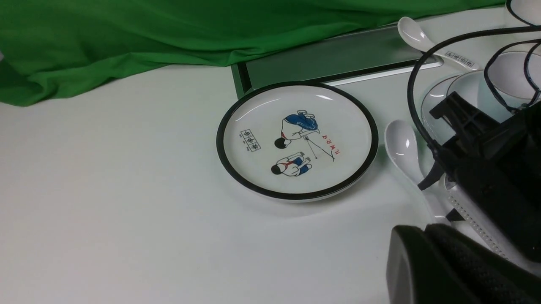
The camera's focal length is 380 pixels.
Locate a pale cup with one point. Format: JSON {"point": [503, 94]}
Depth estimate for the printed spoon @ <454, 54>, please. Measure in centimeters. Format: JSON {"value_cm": 51.9}
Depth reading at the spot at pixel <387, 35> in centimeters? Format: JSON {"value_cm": 56.0}
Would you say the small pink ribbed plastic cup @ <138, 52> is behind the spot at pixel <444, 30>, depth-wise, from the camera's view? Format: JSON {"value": null}
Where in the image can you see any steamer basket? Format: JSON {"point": null}
